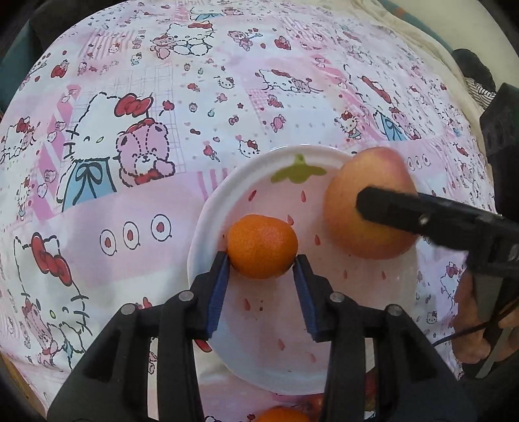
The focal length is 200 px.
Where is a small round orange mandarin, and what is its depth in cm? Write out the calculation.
Location: (262, 247)
Endpoints: (226, 245), (298, 249)
Apparent span = √((298 - 226)² + (249 - 245)²) = 72 px
Physical span ≈ 4.2 cm
Depth = focal length × physical span / apparent span = 200 × 4.2 / 72 = 11.7 cm
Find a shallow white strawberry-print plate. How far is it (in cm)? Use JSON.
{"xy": [208, 227], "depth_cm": 12.1}
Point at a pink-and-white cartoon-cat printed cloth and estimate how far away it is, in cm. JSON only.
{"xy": [136, 182], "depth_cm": 11.8}
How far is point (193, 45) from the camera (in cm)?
18.6
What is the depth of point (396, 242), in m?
0.096
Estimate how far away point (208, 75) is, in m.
0.172
